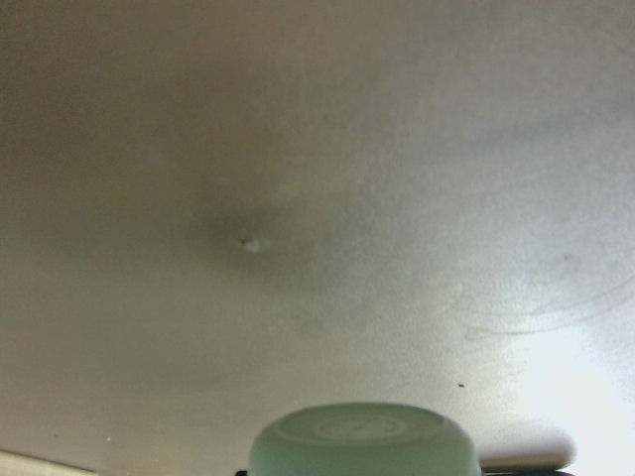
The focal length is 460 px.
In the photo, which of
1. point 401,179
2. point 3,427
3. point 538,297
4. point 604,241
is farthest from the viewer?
point 3,427

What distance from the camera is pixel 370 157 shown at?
93 millimetres

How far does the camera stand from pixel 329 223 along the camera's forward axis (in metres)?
0.110

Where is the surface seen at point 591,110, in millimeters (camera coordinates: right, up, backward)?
(51, 24, -86)

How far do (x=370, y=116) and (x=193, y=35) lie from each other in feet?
0.109

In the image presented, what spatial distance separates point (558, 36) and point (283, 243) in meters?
0.072

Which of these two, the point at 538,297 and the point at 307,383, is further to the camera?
the point at 307,383

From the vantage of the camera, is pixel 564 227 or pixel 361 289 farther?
pixel 361 289

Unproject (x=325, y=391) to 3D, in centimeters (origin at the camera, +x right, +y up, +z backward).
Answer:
(0.3, -7.1, -21.0)

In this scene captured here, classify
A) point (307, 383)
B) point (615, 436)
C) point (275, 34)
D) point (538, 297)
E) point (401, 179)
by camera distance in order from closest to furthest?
point (275, 34)
point (401, 179)
point (538, 297)
point (307, 383)
point (615, 436)

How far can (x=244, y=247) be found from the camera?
11.7 cm

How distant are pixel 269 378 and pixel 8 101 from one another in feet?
0.478

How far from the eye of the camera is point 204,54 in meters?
0.073

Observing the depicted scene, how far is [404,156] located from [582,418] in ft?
0.838

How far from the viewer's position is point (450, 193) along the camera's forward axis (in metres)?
0.103

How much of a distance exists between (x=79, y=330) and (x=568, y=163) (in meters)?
0.150

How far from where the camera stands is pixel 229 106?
8.2 cm

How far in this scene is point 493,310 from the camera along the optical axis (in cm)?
15.1

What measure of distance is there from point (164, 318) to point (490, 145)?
0.110m

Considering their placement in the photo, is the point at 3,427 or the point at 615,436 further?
the point at 615,436

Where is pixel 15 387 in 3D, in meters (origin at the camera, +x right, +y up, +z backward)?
(-0.127, -0.063, -0.191)

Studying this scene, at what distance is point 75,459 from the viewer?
302 mm

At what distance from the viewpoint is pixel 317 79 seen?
7.8 centimetres
